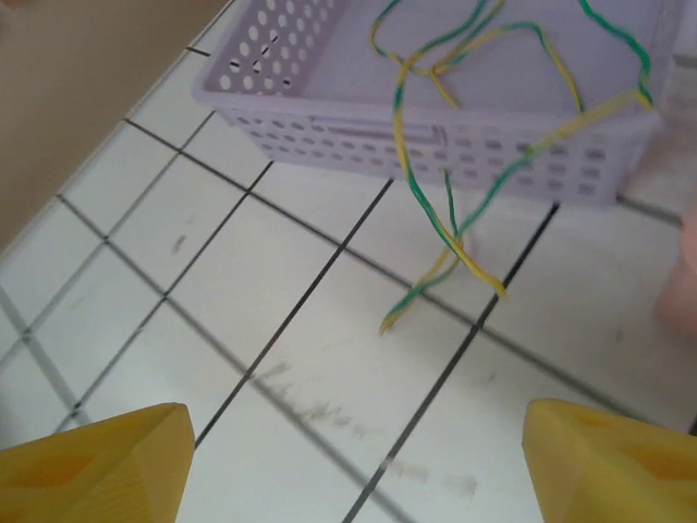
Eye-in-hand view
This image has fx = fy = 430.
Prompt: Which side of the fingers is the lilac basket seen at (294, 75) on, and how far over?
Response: 0.046 metres to the left.

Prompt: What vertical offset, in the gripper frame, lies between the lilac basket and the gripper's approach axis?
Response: 0.056 metres up.

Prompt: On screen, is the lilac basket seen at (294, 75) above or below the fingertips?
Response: Above.

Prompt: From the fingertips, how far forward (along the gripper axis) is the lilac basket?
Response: Roughly 0.303 metres.

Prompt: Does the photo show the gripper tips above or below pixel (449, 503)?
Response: Above.

